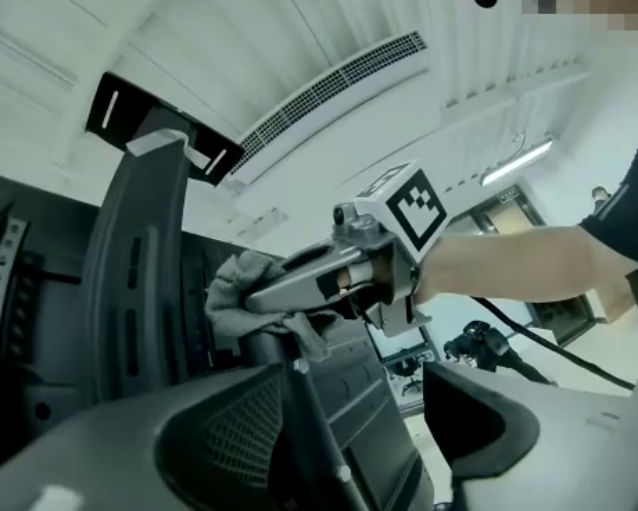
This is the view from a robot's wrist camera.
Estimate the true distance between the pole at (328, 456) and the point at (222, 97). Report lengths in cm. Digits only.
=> 158.6
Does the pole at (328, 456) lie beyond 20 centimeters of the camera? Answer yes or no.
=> No
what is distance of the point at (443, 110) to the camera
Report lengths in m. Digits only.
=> 1.488
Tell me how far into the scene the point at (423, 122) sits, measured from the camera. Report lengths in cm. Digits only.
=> 127.5
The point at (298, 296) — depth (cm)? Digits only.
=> 16.0
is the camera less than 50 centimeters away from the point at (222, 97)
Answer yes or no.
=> No
